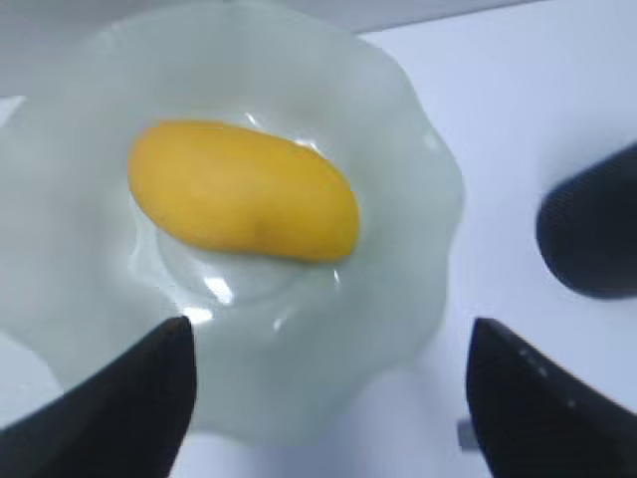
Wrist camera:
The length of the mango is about 11 cm.
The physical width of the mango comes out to 6 cm.
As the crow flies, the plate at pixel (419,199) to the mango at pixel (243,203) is 9 cm.
